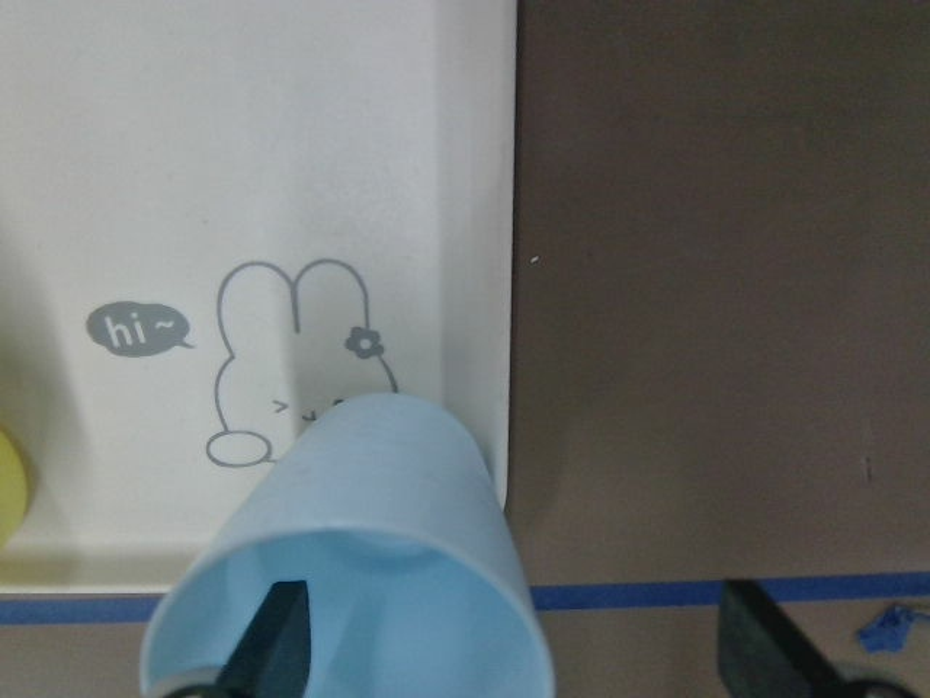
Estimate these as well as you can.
<question>Q: in the tool frame, how should the end effector translate to align with the blue cup seen at column 378, row 511, in inches? Leave out the unit. Count right and down as positive.</question>
<answer>-1.1, -1.3</answer>
